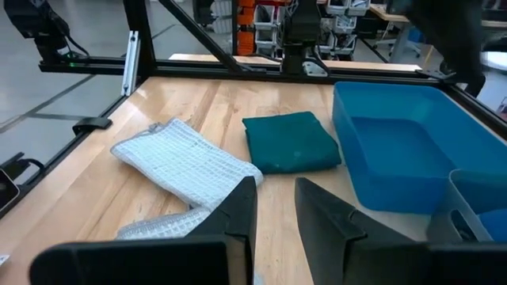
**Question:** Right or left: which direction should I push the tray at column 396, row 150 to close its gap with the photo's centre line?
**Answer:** left

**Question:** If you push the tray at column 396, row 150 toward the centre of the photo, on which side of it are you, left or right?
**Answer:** right

